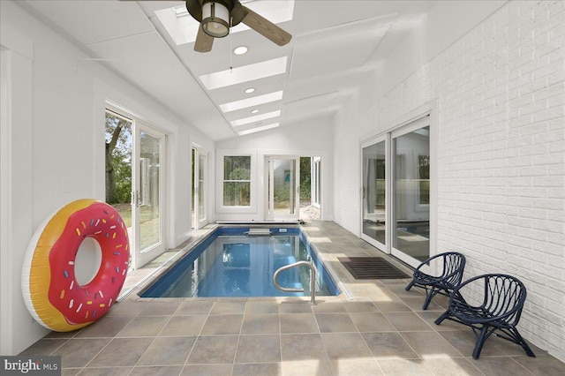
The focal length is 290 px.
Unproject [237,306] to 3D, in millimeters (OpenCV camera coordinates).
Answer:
(-391, 1022, 2482)

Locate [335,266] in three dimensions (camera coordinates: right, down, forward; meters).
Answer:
(0.67, 0.98, 3.61)

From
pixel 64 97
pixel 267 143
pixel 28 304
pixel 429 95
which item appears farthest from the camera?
pixel 267 143

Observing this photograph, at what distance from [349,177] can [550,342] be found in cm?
448

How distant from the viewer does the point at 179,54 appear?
2752 millimetres

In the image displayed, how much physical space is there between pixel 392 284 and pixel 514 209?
1374mm

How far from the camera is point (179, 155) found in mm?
4770

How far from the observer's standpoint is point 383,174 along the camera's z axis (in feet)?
14.6

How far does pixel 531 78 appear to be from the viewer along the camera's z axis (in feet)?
6.23

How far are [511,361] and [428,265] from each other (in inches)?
54.2

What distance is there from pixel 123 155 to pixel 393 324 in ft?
12.5

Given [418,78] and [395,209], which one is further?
[395,209]

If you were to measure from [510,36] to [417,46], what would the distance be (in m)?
1.38

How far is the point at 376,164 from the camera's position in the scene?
15.5 ft

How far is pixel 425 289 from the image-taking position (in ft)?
8.79

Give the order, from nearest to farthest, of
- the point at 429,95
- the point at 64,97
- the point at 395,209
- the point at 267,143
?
the point at 64,97, the point at 429,95, the point at 395,209, the point at 267,143

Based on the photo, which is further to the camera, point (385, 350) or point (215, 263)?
point (215, 263)

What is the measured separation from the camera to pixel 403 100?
3604 mm

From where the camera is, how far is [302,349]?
186 cm

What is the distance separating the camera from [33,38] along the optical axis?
1.94 metres

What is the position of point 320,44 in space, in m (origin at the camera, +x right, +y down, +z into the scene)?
(0.44, -1.63, 3.28)

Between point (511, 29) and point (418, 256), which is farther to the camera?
point (418, 256)

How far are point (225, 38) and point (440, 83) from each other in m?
2.13
